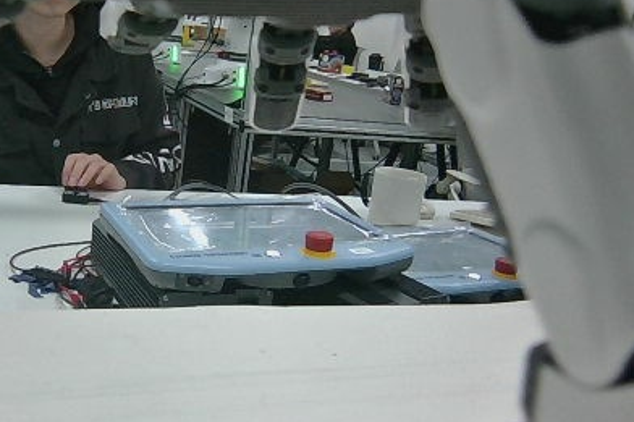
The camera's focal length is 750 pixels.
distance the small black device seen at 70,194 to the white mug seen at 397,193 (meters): 0.54
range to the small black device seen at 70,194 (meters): 1.21
